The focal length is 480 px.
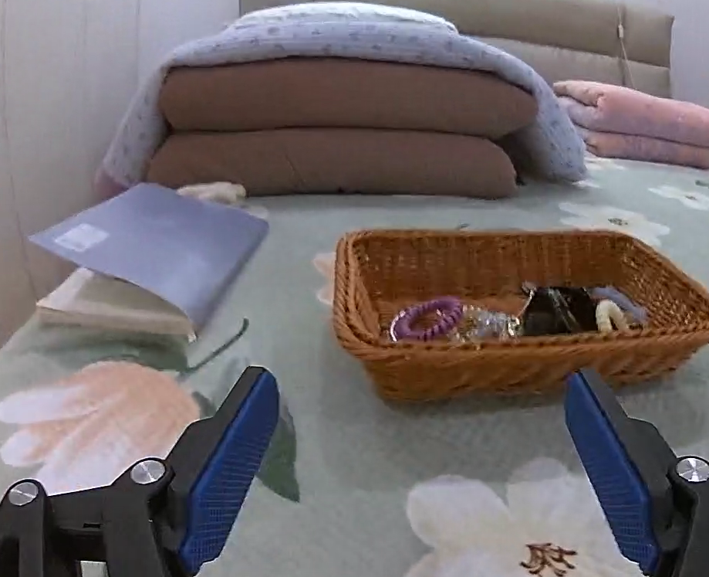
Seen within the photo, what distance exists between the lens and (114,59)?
5.183ft

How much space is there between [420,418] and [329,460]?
66 mm

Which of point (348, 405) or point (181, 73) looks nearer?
point (348, 405)

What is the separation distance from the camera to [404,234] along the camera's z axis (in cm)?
41.4

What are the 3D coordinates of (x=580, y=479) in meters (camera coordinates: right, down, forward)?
(0.125, 0.113, 0.237)

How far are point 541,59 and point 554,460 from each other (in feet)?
5.949

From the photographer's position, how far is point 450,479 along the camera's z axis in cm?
24.8

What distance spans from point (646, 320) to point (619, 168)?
3.090ft

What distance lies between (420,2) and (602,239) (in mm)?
1527

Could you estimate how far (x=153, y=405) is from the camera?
0.299m

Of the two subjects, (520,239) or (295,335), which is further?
(520,239)

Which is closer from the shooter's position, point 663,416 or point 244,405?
point 244,405

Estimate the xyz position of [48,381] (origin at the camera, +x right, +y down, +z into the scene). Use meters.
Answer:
(-0.240, 0.076, 0.310)

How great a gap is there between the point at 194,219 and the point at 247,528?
1.261ft

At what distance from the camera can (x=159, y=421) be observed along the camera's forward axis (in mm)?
285

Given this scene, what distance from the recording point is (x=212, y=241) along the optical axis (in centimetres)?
49.1

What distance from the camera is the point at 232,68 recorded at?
2.173 ft

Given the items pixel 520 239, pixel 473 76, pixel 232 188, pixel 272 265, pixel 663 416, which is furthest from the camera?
pixel 473 76

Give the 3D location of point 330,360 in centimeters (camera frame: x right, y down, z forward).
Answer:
(-1.8, 5.3, 35.4)

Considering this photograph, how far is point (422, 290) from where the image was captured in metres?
0.420

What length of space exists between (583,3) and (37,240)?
2.036 m

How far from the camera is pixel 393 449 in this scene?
0.890 feet

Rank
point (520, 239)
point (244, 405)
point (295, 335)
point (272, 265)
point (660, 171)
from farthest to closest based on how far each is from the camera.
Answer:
point (660, 171), point (272, 265), point (520, 239), point (295, 335), point (244, 405)
